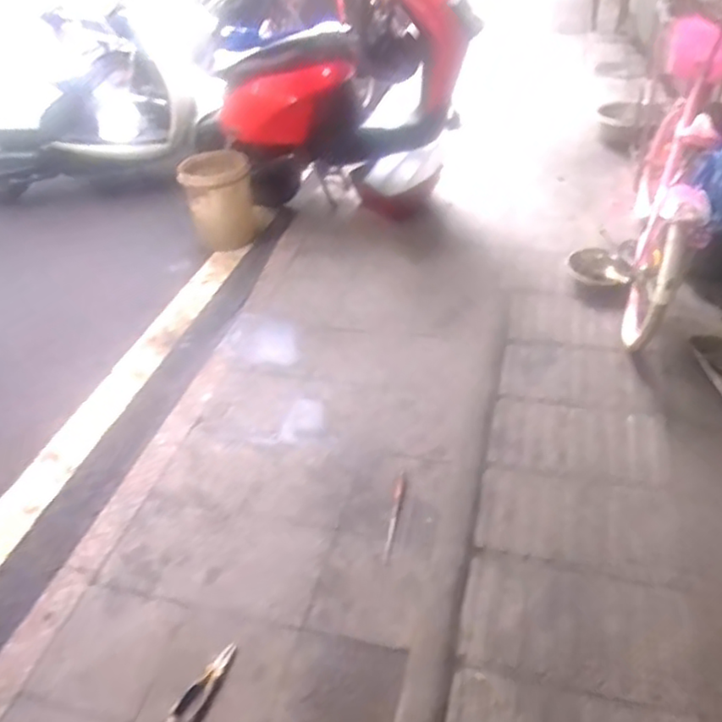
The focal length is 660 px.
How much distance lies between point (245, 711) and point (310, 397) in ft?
3.267

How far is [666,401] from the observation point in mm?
2052

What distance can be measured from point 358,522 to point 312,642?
1.066ft

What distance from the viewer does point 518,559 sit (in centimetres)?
169.1

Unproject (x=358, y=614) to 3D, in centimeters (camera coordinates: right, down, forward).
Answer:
(-0.6, 60.3, 158.3)

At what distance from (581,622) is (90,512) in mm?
1320

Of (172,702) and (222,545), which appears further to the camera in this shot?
(222,545)

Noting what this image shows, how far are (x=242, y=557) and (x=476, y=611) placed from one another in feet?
2.007

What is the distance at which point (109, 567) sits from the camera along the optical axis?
1707mm

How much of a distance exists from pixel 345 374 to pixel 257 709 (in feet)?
3.710

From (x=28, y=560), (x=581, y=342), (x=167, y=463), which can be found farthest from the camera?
(x=581, y=342)

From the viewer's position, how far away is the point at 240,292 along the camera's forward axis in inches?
103.47

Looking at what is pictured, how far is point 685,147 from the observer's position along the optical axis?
2161 mm

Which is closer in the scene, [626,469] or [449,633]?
[449,633]

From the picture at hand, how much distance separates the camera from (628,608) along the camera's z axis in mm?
1575

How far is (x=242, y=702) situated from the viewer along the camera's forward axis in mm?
1471

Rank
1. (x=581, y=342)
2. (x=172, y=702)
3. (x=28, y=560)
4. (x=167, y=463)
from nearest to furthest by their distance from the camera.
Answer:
(x=172, y=702), (x=28, y=560), (x=167, y=463), (x=581, y=342)

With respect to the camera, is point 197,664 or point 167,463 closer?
point 197,664

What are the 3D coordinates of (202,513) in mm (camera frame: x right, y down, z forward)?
(-436, 420, 1832)

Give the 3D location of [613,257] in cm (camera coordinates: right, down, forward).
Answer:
(94.2, -38.6, 246.0)

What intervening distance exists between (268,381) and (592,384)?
106.5 cm

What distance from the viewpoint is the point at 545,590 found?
5.349ft

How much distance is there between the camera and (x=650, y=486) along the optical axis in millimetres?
1805
